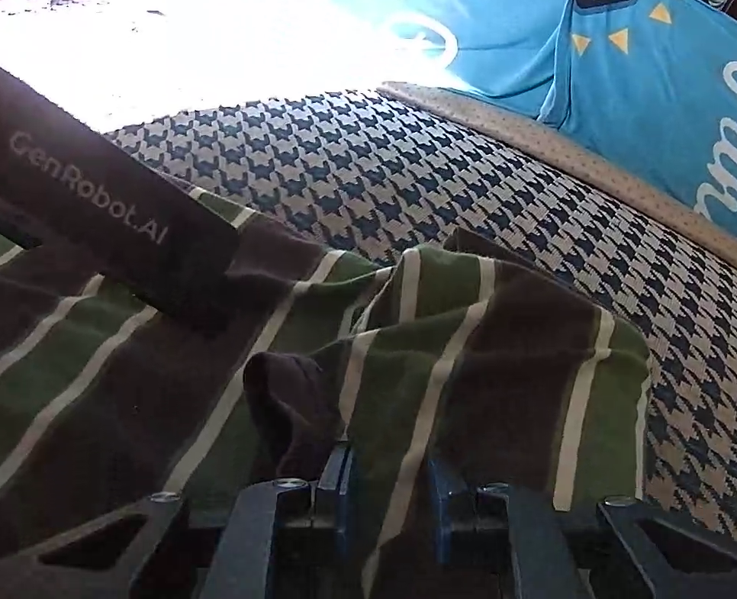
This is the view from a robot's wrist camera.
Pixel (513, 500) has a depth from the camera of 8.9 cm.
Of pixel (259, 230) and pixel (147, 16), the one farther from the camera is pixel (147, 16).
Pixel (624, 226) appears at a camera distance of 35.6 cm.
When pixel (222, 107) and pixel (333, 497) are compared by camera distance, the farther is pixel (222, 107).
